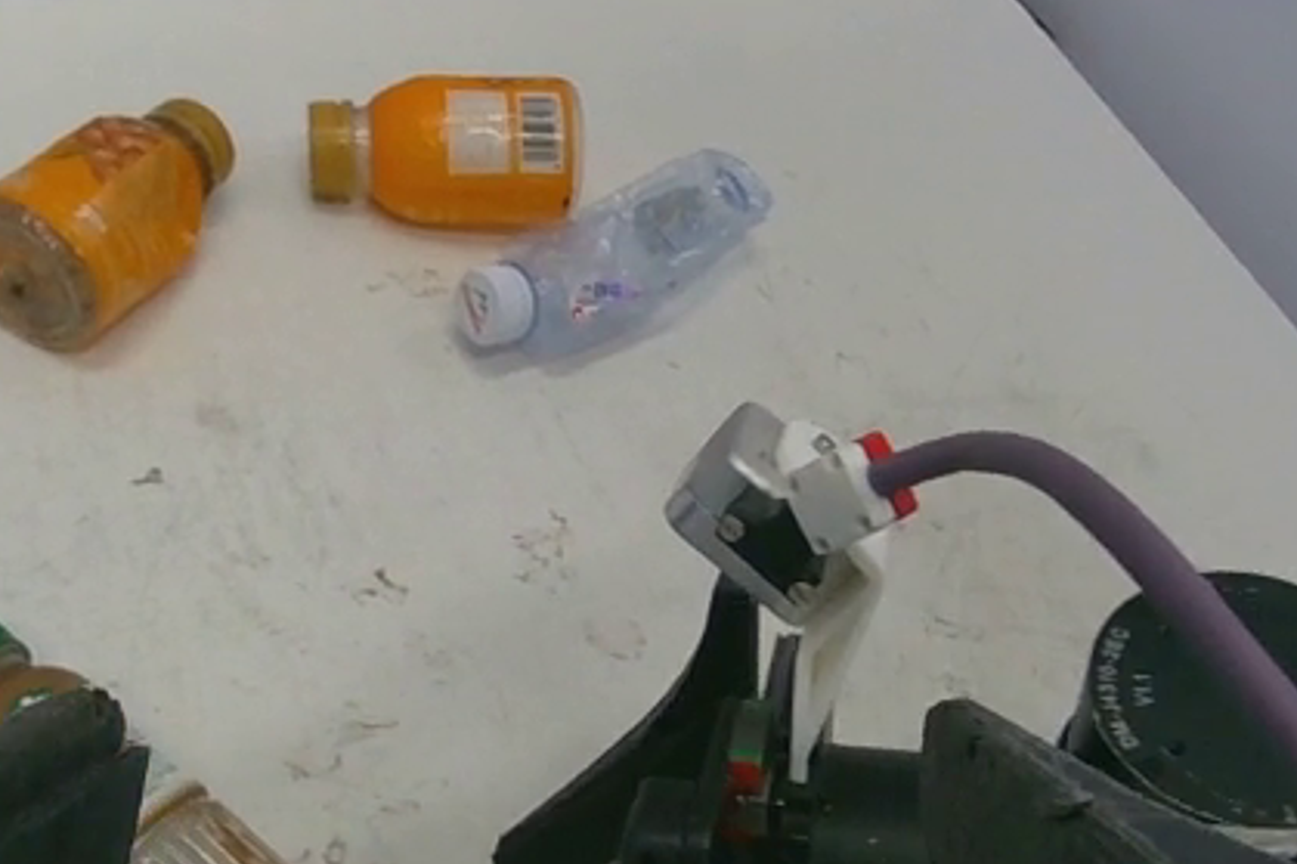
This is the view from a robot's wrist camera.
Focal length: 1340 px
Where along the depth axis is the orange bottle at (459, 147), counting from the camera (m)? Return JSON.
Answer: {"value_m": 0.569}
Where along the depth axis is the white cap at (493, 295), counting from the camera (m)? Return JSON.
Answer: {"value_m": 0.545}
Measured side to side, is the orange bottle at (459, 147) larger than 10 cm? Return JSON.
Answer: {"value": false}
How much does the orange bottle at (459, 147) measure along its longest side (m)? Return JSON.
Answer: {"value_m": 0.116}
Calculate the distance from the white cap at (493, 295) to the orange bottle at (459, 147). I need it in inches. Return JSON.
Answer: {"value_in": 2.9}
